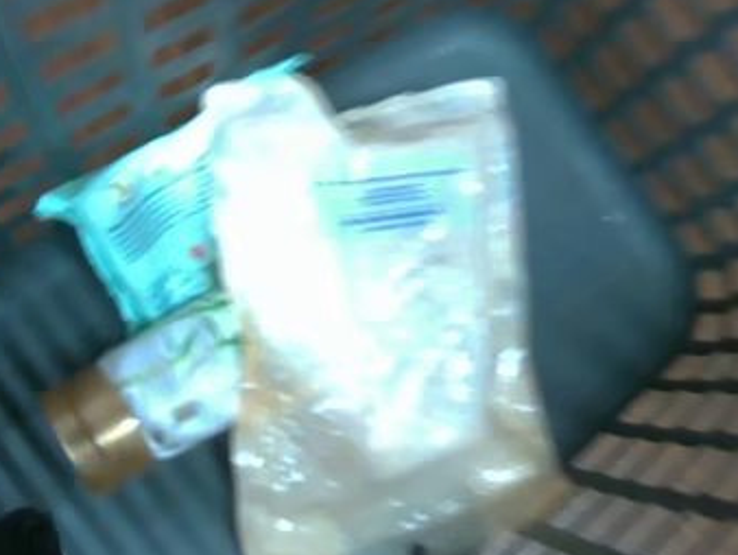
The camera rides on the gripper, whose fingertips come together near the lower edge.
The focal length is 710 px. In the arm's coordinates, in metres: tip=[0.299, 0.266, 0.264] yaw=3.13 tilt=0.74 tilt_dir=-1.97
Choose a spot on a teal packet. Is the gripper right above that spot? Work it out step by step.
Teal packet: pixel (134, 208)
Going straight down, the gripper lands at: (252, 482)
Gap right in the image ≈ -0.055 m
Gap up in the image ≈ 0.107 m
Image right, in the arm's axes = (cos(yaw), sin(yaw)) = (cos(3.13), sin(3.13)) = (-1.000, 0.012)
Image up, in the arm's axes = (-sin(yaw), cos(yaw)) = (-0.012, -1.000)
Move = gap right × image right + gap up × image up = -0.055 × (-1.000, 0.012) + 0.107 × (-0.012, -1.000) = (0.054, -0.108) m
New position = tip + move = (0.299, 0.266) + (0.054, -0.108) = (0.353, 0.158) m
Distance to move = √(0.054² + (-0.108)²) = 0.121 m
Lined up (within 0.02 m)? 0.121 ≥ 0.02, so no
